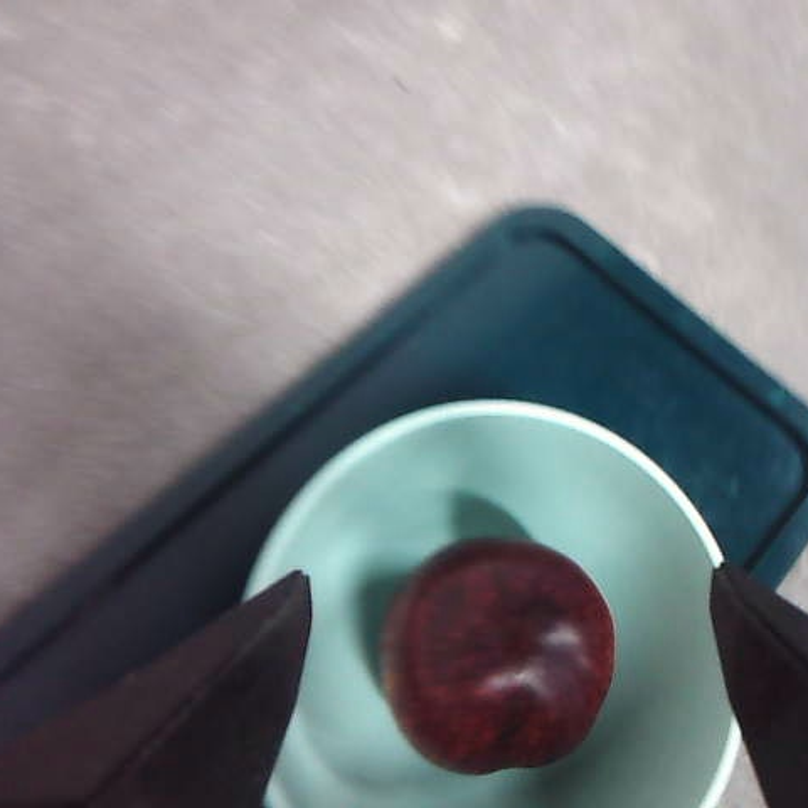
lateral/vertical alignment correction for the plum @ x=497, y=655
0.5 cm left, then 5.1 cm down

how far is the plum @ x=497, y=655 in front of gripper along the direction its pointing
4.7 cm

